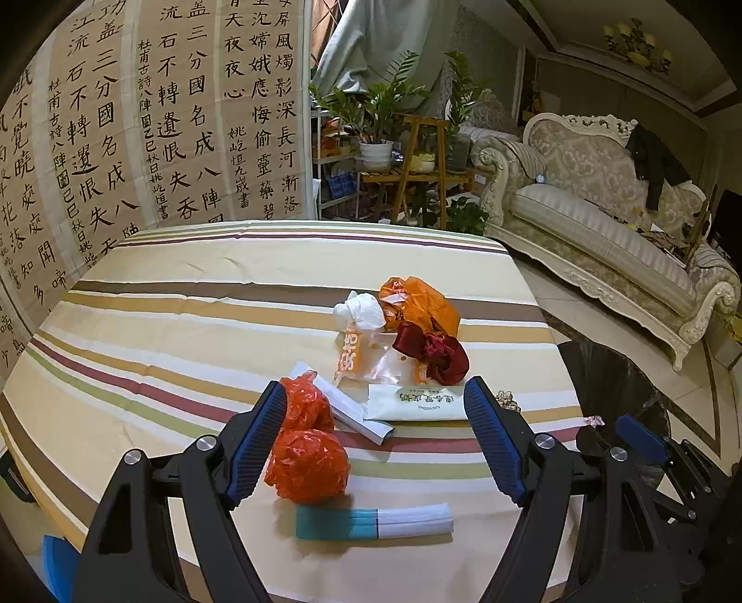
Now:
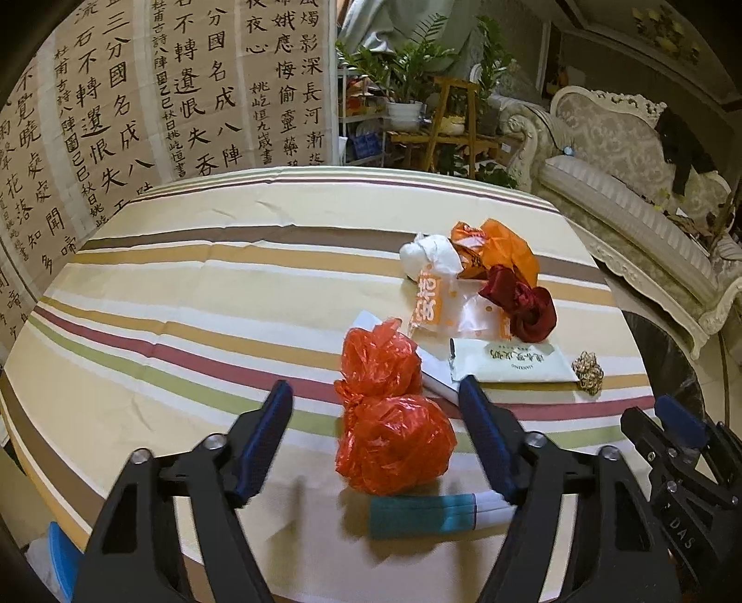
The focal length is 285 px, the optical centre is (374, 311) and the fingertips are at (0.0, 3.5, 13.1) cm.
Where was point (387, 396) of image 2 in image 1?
[296, 429]
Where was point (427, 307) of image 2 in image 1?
[349, 359]
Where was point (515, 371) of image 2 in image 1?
[421, 412]
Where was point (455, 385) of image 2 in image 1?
[365, 423]
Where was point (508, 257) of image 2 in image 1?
[426, 310]
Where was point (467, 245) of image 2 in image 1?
[391, 301]
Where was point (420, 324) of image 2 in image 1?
[343, 373]
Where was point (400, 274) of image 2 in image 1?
[336, 328]
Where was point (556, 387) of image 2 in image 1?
[464, 423]
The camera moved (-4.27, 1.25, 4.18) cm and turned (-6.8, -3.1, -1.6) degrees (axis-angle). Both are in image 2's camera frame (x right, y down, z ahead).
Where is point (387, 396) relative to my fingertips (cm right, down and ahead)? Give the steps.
Same point in image 1: (296, 429)
Lens distortion: too large to triangulate
Estimated depth ≈ 11.4 cm
Right of the camera = (x - centre x) × depth / focal length = (387 - 374) × 11.4 / 285 = 0.5 cm
Down from the camera = (y - centre y) × depth / focal length = (396 - 311) × 11.4 / 285 = 3.4 cm
From the fingertips = (right, down, depth) - fingertips = (0.5, 3.4, 11.4) - (0.0, 3.5, 13.1) = (0.5, -0.1, -1.7) cm
Would closing now pinch that exact spot? yes
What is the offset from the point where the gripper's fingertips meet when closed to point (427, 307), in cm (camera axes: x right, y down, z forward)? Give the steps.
Same point in image 1: (349, 359)
Lens distortion: small
Corrected for the turn = (349, 359) rotated by (6.8, 3.1, 1.6) degrees = (364, 324)
Shift in x = 364 - 427 = -63 px
Pixels from centre = 364 - 374 = -10 px
Depth = (focal length × move right - pixels from centre × move ahead) / shift = (285 × (-4.27) - (-10) × 4.18) / (-63) = (-1216.95 - (-41.8)) / (-63) = -1175.15 / (-63) = 18.7 cm
Right of the camera = (x - centre x) × depth / focal length = (427 - 374) × 18.7 / 285 = 3.5 cm
Down from the camera = (y - centre y) × depth / focal length = (307 - 311) × 18.7 / 285 = -0.3 cm
From the fingertips = (right, down, depth) - fingertips = (3.5, -0.3, 18.7) - (0.0, 3.5, 13.1) = (3.5, -3.8, 5.6) cm
Would closing now pinch that exact spot? no
